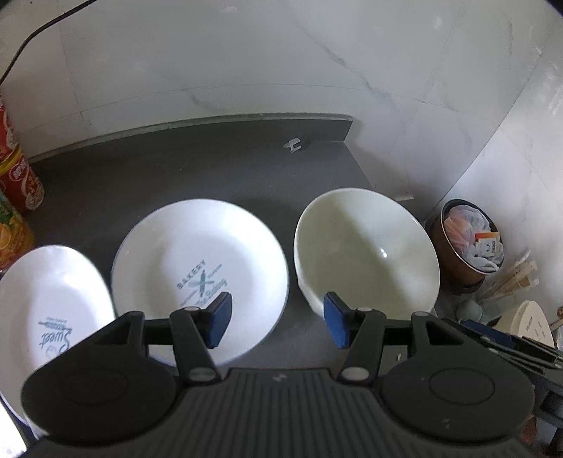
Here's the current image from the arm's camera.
Q: Is the separation between pixel (284, 59) and the camera under 72 cm? Return a boolean.
A: true
Q: Is pixel (226, 34) nearer the camera than pixel (303, 451), or is it the reverse? Answer in a sentence.
A: Pretty sure it's pixel (303, 451).
Q: how far away is pixel (305, 25) from pixel (438, 117)
Tell me briefly.
A: Somewhere around 37.8 cm.
Q: Is pixel (438, 117) at less than 100 cm from the camera? Return a boolean.
A: true
Q: closer to camera: pixel (305, 25) or pixel (362, 352)? Tell me briefly.
A: Going with pixel (362, 352).
Q: Depth of pixel (234, 246) from the viewer? Tell me briefly.
A: Approximately 28.1 cm.
